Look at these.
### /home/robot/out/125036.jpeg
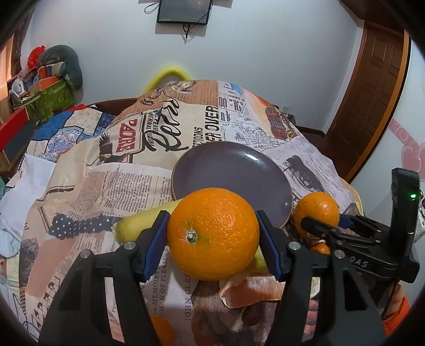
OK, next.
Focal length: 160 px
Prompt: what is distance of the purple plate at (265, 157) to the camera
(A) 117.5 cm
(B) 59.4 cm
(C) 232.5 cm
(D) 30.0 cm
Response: (D) 30.0 cm

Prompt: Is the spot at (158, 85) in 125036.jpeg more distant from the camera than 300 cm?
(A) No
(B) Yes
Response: (A) No

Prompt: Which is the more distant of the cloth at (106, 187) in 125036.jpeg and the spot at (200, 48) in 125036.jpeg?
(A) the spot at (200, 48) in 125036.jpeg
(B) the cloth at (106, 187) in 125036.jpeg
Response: (A) the spot at (200, 48) in 125036.jpeg

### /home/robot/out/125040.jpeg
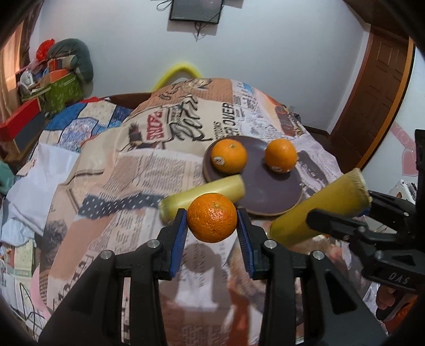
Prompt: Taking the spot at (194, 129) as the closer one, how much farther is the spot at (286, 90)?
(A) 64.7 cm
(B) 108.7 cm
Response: (B) 108.7 cm

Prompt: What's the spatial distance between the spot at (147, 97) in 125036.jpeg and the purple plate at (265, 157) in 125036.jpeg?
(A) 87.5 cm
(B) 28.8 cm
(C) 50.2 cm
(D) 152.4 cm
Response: (C) 50.2 cm

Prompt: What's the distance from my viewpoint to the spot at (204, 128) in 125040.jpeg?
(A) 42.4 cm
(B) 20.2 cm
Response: (A) 42.4 cm

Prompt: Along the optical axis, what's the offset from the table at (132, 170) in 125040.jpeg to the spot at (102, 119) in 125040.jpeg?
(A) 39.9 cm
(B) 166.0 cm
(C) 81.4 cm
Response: (A) 39.9 cm

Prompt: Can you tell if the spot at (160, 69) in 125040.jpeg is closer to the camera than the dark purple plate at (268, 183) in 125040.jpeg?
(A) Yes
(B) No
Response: (B) No

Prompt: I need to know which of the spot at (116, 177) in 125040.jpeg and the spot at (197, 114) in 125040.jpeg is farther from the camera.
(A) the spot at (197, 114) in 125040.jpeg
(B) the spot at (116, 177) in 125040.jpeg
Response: (A) the spot at (197, 114) in 125040.jpeg

